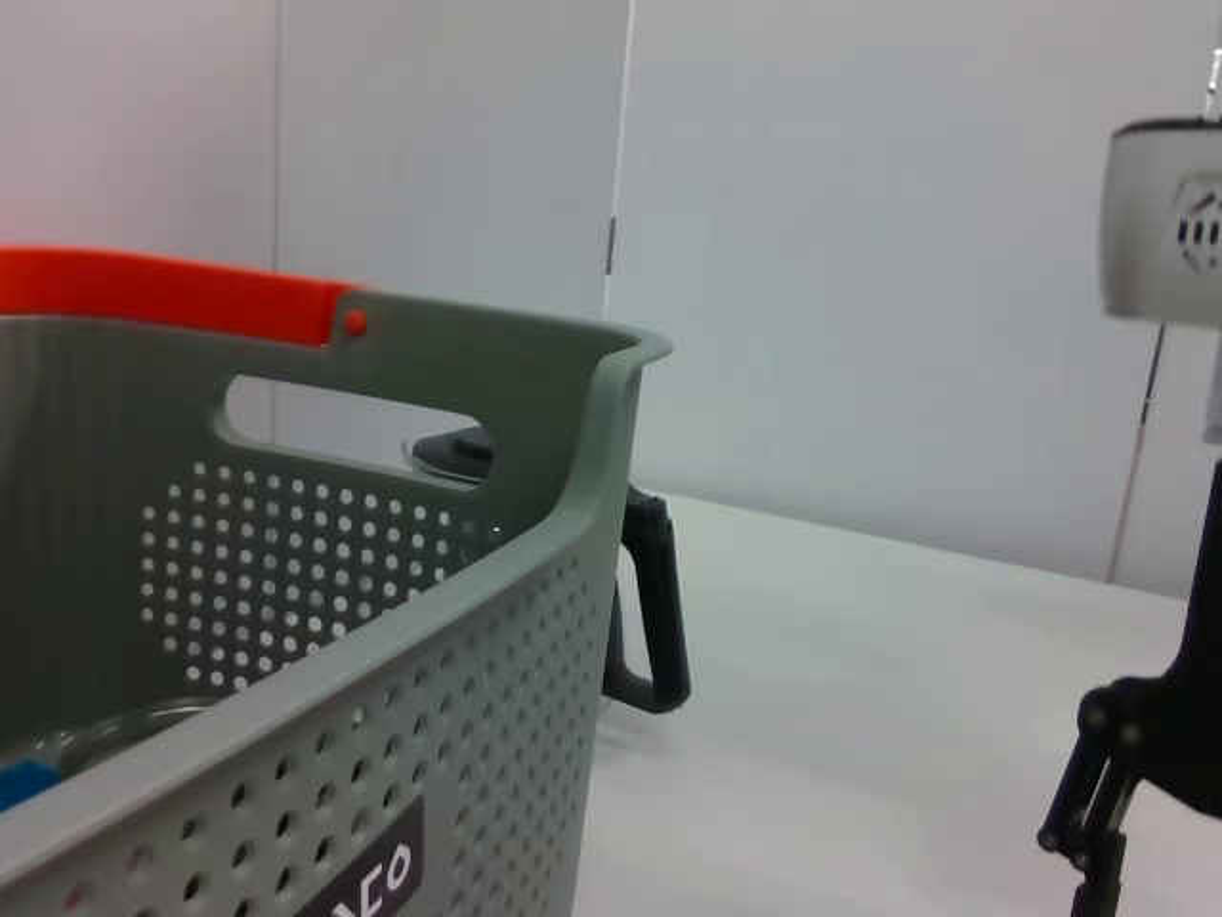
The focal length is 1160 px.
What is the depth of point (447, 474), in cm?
47.5
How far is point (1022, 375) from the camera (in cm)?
80.8
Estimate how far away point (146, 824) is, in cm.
16.1
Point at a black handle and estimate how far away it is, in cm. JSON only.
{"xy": [646, 524], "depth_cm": 47.1}
